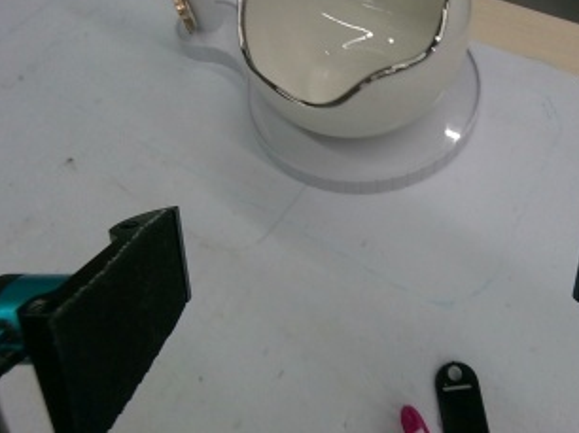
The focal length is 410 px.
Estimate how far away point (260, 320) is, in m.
0.237
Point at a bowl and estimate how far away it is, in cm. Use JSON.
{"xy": [352, 55], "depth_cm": 29.4}
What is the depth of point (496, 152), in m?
0.274
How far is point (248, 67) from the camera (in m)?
0.233
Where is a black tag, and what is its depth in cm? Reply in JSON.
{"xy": [460, 396], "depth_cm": 20.5}
